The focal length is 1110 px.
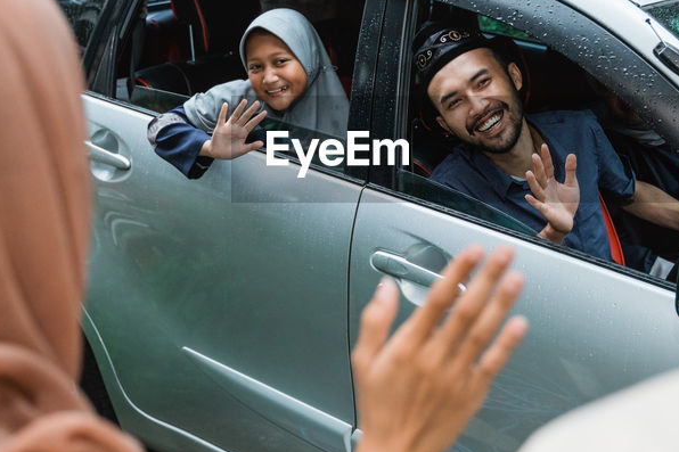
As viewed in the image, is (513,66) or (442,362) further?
(513,66)

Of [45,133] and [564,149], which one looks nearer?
[45,133]

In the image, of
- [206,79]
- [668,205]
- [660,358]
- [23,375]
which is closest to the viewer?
[23,375]

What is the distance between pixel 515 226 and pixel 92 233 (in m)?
1.27

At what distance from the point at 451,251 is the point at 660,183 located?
1098 mm

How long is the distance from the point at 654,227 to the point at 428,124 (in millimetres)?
712

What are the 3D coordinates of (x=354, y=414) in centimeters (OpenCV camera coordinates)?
(4, 44, 263)

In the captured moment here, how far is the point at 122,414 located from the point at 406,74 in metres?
1.37

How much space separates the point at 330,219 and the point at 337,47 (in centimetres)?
108

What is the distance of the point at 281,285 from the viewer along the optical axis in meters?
2.68

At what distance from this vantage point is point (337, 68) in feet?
11.2

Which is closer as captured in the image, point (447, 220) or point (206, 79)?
point (447, 220)

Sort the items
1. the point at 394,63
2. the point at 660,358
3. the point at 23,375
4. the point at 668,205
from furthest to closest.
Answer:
the point at 668,205 > the point at 394,63 > the point at 660,358 > the point at 23,375

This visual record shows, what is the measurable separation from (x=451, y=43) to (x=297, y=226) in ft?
2.06

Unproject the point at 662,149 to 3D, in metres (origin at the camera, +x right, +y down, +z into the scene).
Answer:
(0.97, -0.23, 3.26)

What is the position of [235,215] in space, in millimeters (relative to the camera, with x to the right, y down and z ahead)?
(-250, -27, 2731)

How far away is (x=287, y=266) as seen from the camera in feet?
8.70

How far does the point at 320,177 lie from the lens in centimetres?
262

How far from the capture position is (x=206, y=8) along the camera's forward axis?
374 centimetres

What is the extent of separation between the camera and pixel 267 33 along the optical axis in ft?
10.4

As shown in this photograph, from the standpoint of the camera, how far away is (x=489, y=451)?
7.91ft

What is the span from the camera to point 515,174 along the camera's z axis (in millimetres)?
2907

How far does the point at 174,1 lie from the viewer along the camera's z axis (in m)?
3.71
